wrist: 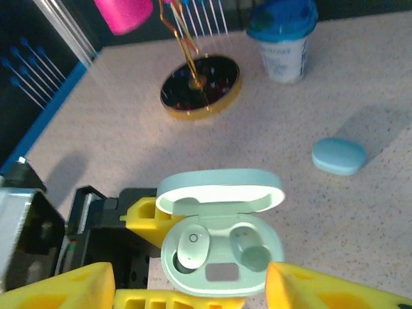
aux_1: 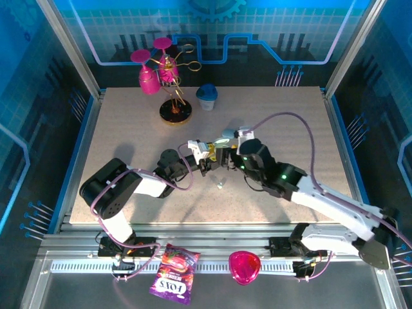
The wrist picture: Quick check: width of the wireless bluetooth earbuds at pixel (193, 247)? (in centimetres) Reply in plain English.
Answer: Roughly 1.5 centimeters.
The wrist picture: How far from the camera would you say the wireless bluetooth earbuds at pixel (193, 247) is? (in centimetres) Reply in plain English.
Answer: It's 13.6 centimeters away.
